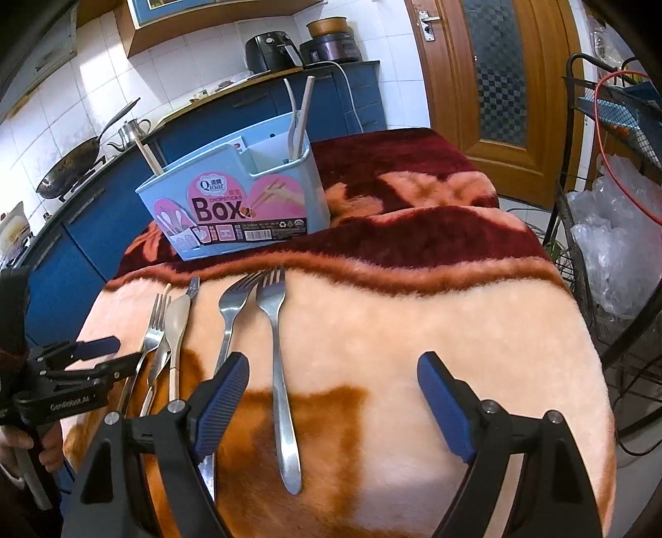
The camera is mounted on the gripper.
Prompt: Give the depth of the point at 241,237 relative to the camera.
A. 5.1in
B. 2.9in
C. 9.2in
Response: C

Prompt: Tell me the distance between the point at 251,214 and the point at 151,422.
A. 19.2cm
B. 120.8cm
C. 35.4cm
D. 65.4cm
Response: A

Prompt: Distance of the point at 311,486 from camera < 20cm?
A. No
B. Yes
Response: B

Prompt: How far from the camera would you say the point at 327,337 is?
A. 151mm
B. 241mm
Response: A

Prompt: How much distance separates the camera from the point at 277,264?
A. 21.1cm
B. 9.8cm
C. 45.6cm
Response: A

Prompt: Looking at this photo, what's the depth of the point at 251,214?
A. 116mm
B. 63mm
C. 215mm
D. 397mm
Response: C

